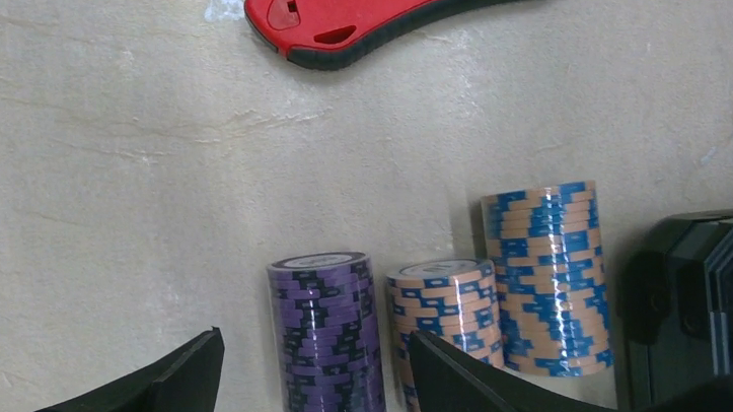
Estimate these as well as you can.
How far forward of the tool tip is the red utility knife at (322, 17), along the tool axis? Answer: around 87 millimeters
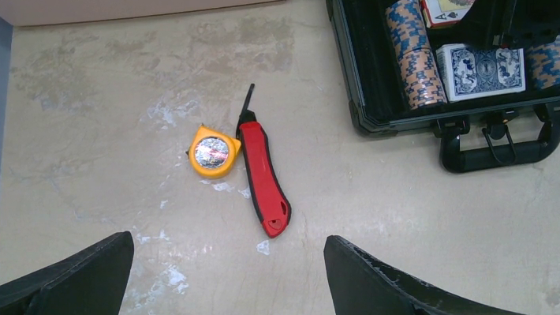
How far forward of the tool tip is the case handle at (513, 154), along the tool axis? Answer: around 206 millimeters
